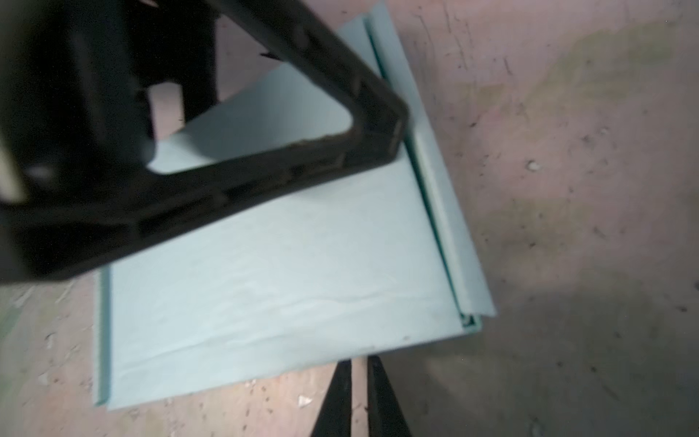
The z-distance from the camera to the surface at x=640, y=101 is 9 cm.
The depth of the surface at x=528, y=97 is 10 cm.
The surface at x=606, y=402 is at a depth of 8 cm.
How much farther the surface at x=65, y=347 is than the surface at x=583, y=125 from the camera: 9 cm.
